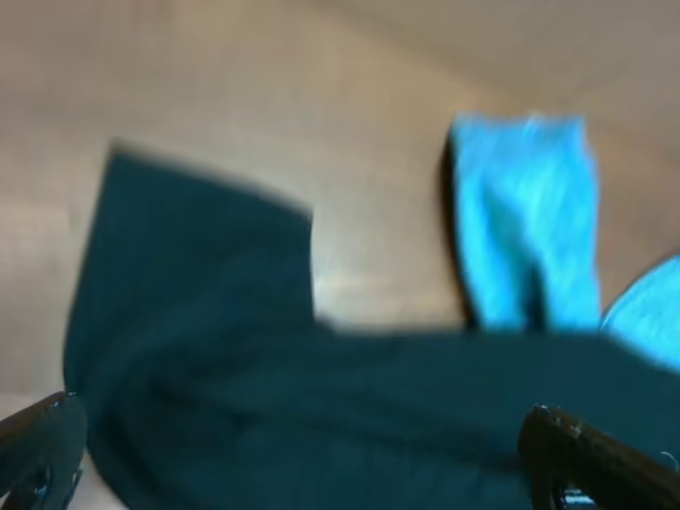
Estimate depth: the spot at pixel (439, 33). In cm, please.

About 46.2 centimetres

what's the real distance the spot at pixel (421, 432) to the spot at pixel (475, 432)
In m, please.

About 0.048 metres

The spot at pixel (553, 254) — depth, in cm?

About 41.7 centimetres

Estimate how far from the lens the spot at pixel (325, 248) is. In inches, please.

About 15.0 inches

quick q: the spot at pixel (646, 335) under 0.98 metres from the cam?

Yep

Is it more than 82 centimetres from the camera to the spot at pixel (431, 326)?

Nope

